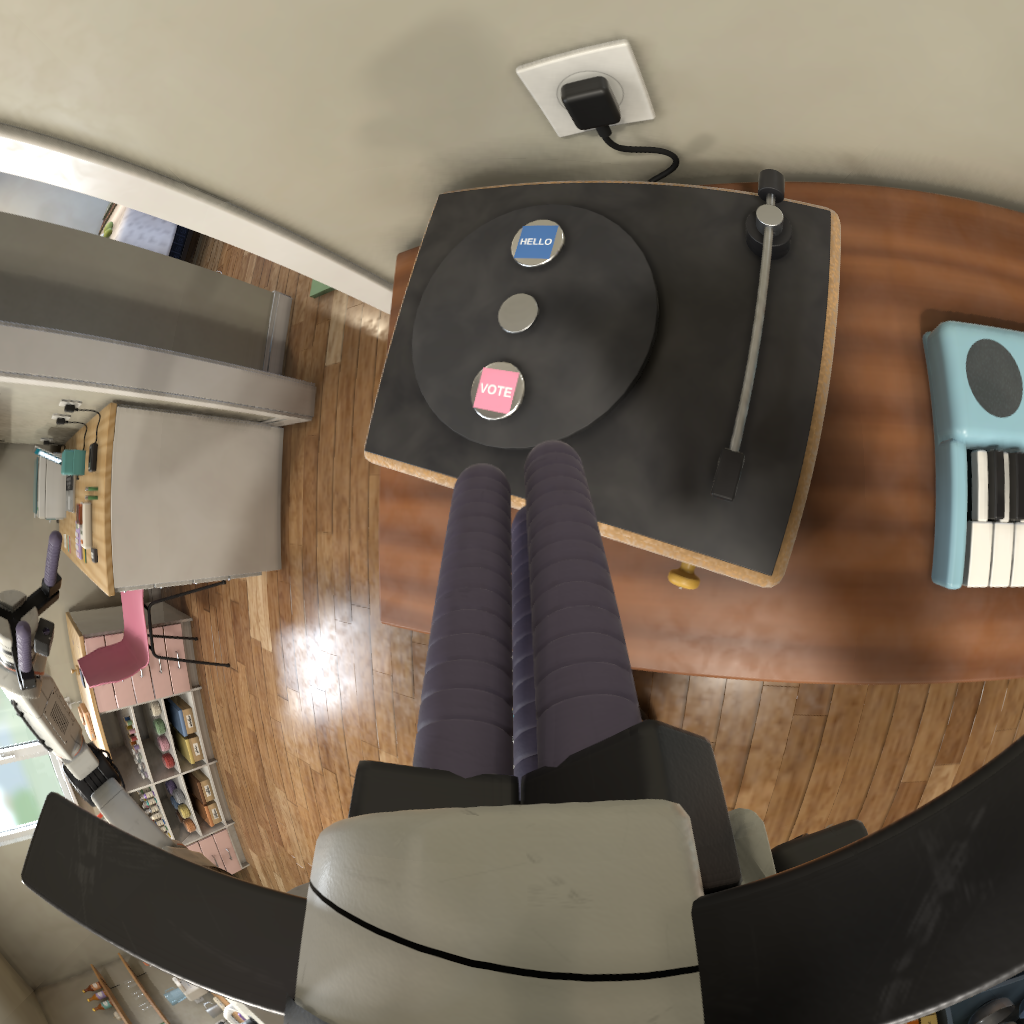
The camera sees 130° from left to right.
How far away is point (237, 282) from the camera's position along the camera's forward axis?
1441mm

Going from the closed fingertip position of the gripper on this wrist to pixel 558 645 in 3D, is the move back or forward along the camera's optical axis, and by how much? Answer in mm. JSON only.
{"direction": "back", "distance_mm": 70}

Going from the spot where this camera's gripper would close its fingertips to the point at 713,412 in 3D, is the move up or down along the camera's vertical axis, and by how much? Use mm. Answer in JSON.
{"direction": "up", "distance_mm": 53}

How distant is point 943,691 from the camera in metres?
0.682

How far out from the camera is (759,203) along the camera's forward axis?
0.231 m

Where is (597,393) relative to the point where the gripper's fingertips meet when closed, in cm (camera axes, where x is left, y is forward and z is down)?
(-5.2, 14.1, -6.8)

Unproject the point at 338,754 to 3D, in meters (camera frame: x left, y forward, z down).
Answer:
(0.720, 1.586, 1.006)

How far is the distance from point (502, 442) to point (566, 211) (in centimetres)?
18.7

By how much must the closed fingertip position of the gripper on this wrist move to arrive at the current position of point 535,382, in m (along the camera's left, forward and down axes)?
(-0.012, 0.161, -0.080)

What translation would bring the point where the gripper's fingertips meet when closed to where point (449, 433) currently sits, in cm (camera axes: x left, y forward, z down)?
(5.2, 20.5, -5.2)

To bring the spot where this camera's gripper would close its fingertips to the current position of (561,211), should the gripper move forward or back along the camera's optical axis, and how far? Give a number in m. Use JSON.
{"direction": "forward", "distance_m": 0.148}

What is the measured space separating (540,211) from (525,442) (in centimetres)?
18.7

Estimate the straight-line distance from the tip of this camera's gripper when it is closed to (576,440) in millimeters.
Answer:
168

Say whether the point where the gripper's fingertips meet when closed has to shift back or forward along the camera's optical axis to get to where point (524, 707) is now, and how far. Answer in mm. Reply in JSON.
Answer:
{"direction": "back", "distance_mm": 55}

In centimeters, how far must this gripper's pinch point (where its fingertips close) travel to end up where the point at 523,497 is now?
17.7

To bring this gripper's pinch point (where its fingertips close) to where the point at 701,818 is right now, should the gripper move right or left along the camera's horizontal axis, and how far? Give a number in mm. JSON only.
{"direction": "right", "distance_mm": 19}

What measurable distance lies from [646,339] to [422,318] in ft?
0.612

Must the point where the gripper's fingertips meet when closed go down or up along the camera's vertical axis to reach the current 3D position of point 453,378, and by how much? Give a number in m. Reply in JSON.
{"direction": "up", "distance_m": 0.093}

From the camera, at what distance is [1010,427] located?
0.175 m

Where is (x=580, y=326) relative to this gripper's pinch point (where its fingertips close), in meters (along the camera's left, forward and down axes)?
(-0.043, 0.145, -0.117)
